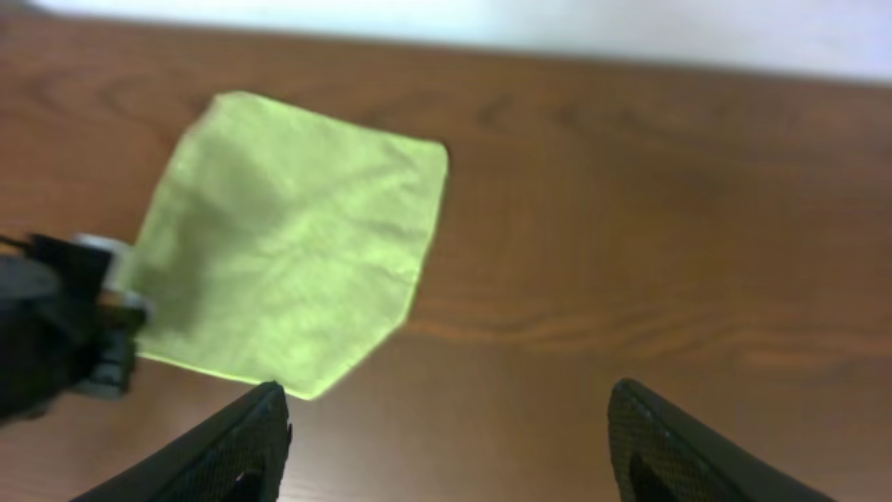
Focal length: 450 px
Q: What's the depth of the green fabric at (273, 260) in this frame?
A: It's 48.2cm away.
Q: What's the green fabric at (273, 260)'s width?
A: I'd say 30.3cm.
